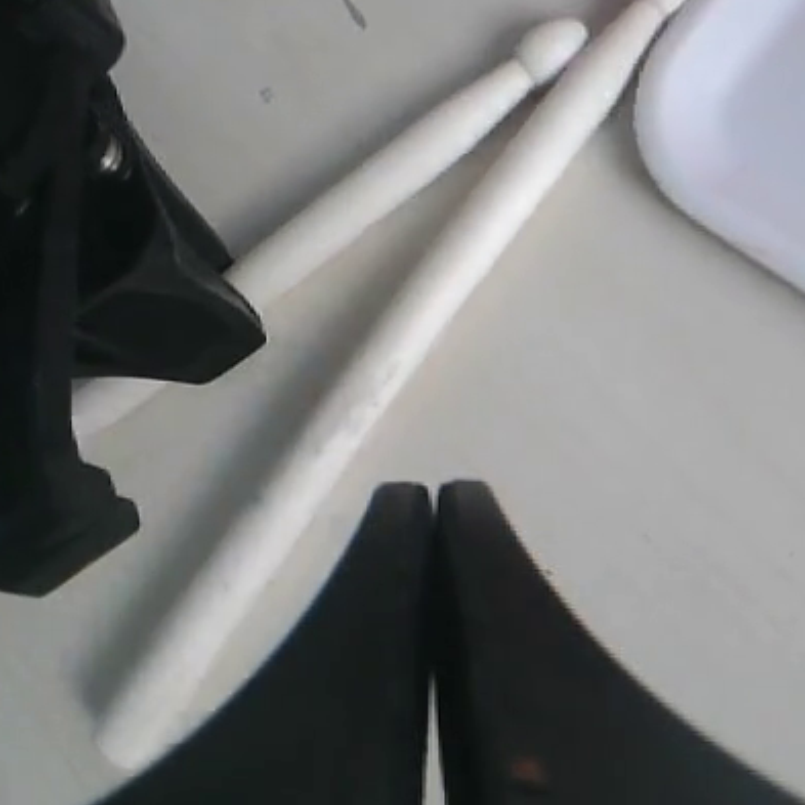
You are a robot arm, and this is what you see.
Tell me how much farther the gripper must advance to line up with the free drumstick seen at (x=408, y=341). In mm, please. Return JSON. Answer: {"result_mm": 124}
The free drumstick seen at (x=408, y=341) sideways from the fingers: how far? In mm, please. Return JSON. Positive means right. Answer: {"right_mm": -4}
